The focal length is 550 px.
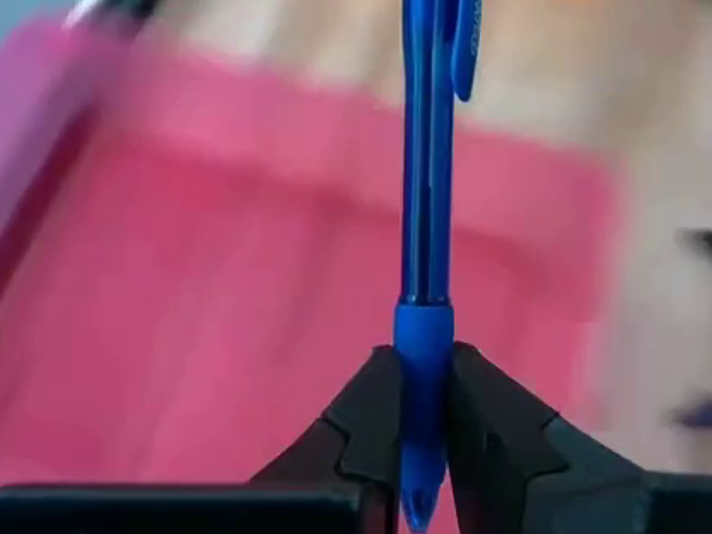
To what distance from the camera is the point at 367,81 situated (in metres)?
0.306

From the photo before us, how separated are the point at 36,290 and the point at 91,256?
0.093 ft

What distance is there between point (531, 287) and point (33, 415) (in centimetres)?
23.3

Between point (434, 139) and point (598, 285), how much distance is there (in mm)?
204

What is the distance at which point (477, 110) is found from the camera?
299 mm

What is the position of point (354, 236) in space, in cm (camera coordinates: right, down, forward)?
(-0.1, -1.5, 27.3)

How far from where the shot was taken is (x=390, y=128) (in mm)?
262

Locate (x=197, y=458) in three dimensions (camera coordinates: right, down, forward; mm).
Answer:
(-68, 82, 236)

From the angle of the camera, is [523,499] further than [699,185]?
No

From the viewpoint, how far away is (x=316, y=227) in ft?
0.901

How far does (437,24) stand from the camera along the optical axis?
90mm

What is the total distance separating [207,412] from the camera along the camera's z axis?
9.59 inches

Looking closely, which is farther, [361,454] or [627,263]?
[627,263]

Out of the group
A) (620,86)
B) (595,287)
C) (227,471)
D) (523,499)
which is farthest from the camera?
(620,86)

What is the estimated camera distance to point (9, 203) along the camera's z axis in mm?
260

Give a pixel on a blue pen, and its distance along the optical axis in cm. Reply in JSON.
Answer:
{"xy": [426, 171], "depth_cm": 9.2}

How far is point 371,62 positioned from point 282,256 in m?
0.125

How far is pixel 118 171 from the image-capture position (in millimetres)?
284
